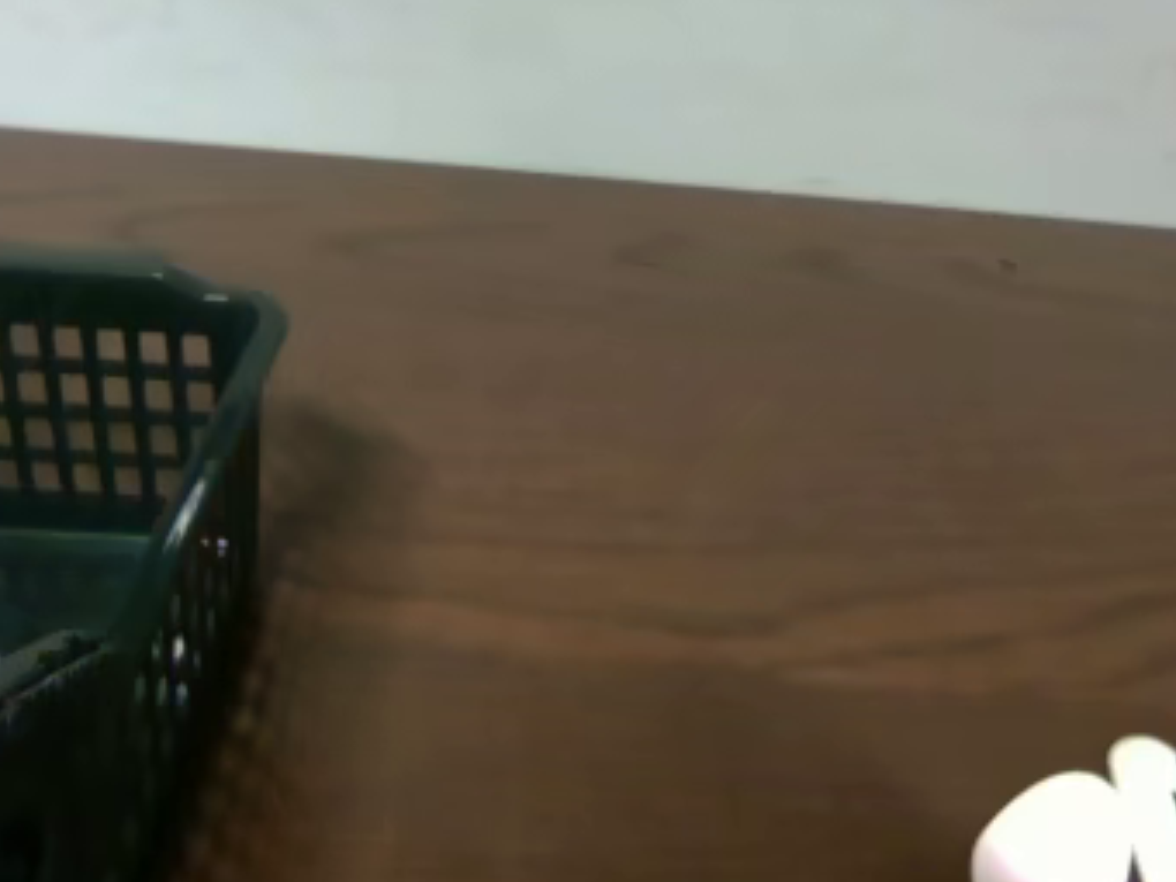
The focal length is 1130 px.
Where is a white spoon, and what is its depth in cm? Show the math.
Position in the image: (1049, 866)
Opposite edges: (973, 862), (1129, 862)
Apparent size = 1129 - 973 = 156 px
Actual size: about 4.0 cm
Distance from the camera = focal length * actual size / apparent size = 1130 * 4.0 / 156 = 29.0 cm
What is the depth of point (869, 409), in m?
0.448
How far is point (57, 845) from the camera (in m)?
0.085
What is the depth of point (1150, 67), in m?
0.574
